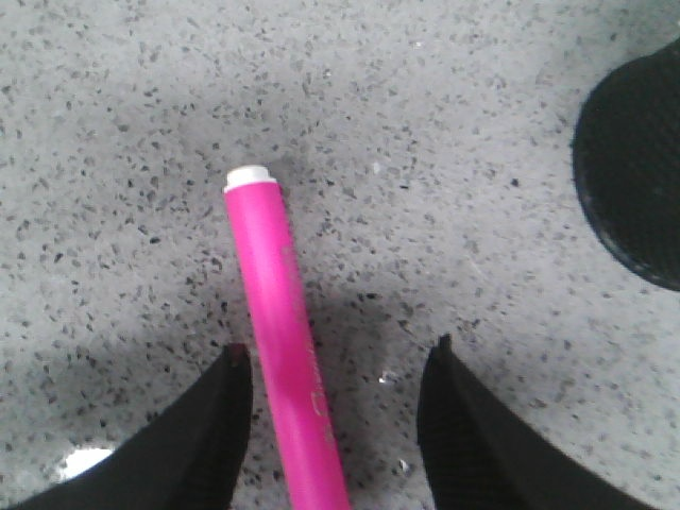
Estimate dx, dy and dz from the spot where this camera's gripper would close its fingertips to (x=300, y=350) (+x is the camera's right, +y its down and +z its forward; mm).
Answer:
(-10, -2, 24)

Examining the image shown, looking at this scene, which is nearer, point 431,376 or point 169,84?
point 431,376

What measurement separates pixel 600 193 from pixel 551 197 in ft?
0.05

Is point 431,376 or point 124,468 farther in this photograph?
point 431,376

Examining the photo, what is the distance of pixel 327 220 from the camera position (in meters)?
0.16

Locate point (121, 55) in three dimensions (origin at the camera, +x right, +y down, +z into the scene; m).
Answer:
(-0.064, -0.052, 0.154)

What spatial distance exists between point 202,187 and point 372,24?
7.5 centimetres

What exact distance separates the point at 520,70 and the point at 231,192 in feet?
0.34

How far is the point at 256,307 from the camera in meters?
0.14

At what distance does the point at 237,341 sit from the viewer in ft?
0.49

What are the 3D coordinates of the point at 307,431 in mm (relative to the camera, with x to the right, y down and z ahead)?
(-9, 52, 138)

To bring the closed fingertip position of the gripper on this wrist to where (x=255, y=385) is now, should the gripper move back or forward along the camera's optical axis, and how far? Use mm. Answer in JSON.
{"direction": "forward", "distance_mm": 34}

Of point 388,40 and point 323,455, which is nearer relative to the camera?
point 323,455

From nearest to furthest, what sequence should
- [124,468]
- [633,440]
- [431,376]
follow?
[124,468]
[431,376]
[633,440]

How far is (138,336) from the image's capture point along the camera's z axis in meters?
0.15

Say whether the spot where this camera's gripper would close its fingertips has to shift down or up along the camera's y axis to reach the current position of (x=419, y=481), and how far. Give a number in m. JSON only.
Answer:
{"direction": "down", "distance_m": 0.040}

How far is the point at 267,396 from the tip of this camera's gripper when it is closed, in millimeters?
42

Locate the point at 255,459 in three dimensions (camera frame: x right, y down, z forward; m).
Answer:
(-0.024, 0.063, 0.148)

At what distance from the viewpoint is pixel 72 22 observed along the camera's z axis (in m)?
0.15

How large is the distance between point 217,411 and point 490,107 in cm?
13.1

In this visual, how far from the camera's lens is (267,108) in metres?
0.16

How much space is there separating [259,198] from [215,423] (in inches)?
2.78

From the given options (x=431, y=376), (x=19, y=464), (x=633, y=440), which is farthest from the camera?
(x=633, y=440)

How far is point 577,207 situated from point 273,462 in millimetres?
123

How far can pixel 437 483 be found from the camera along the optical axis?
103mm

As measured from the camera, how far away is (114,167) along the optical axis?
15.0cm

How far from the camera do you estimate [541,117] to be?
174 millimetres
